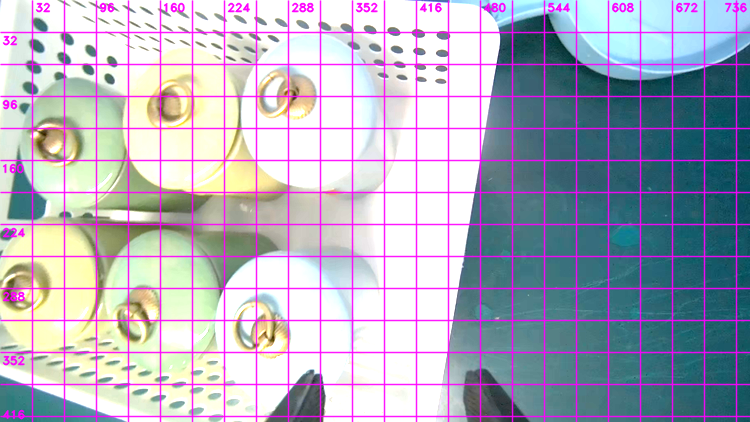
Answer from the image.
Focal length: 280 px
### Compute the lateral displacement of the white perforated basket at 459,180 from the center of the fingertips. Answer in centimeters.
The left/right displacement of the white perforated basket at 459,180 relative to the tool tip is 3.7 centimetres to the right.

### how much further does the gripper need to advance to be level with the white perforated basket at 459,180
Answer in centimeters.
The approach depth from the fingertips to the white perforated basket at 459,180 is about 8.4 centimetres.

